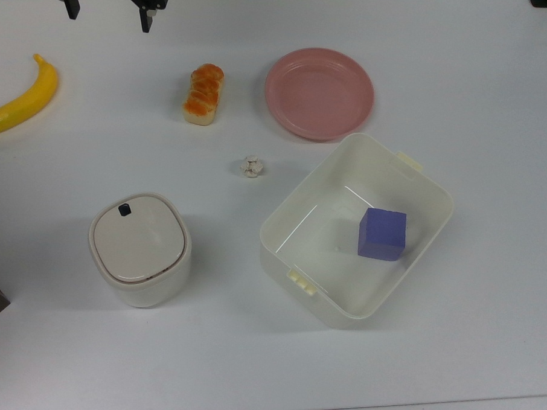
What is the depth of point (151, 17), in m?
0.64
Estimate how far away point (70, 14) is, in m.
0.66
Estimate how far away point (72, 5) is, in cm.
65.0
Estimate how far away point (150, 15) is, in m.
0.63
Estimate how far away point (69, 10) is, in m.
0.65
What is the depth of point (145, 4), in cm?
61.3
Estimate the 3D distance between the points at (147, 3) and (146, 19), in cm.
2.9
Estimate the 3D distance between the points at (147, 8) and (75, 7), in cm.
10.2
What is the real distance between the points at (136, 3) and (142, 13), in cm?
1.6
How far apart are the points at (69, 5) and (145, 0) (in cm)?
10.0
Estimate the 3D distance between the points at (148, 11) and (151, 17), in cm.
1.0
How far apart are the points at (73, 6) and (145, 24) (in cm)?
9.3
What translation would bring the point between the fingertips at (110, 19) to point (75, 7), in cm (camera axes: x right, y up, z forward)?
-4.2, 1.3, -0.6
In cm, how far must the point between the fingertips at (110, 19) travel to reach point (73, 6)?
4.6
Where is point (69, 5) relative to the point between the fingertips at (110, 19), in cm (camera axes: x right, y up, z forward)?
-4.4, 0.9, -2.2
